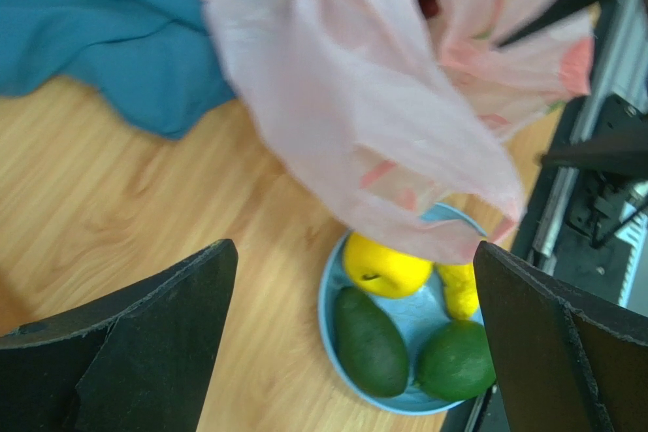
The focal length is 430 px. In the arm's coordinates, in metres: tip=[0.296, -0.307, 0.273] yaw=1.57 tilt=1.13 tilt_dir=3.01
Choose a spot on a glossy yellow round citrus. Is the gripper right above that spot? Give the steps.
Glossy yellow round citrus: at (385, 270)
Spot straight below the gripper: (282, 284)
Gap right in the picture ~ 0.079 m
Gap up in the picture ~ 0.010 m
Picture right, in the arm's axes = (cos(yaw), sin(yaw)) = (cos(1.57), sin(1.57)) = (0.001, 1.000)
Picture up, in the arm's axes = (-sin(yaw), cos(yaw)) = (-1.000, 0.001)
Move = gap right * picture right + gap up * picture up = 0.079 * (0.001, 1.000) + 0.010 * (-1.000, 0.001) = (-0.010, 0.079) m
New position = tip + move = (0.296, -0.307) + (-0.010, 0.079) = (0.286, -0.228) m
Distance to move = sqrt((-0.010)**2 + 0.079**2) = 0.080 m
Lined up (within 0.02 m)? 0.080 >= 0.02, so no
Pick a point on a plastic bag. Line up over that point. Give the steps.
Plastic bag: at (370, 127)
Spot straight below the gripper: (282, 284)
Gap right in the picture ~ 0.030 m
Gap up in the picture ~ 0.084 m
Picture right, in the arm's axes = (cos(yaw), sin(yaw)) = (cos(1.57), sin(1.57)) = (0.001, 1.000)
Picture up, in the arm's axes = (-sin(yaw), cos(yaw)) = (-1.000, 0.001)
Move = gap right * picture right + gap up * picture up = 0.030 * (0.001, 1.000) + 0.084 * (-1.000, 0.001) = (-0.084, 0.030) m
New position = tip + move = (0.296, -0.307) + (-0.084, 0.030) = (0.212, -0.277) m
Distance to move = sqrt((-0.084)**2 + 0.030**2) = 0.089 m
Lined up before the move (within 0.02 m)? 0.089 >= 0.02, so no
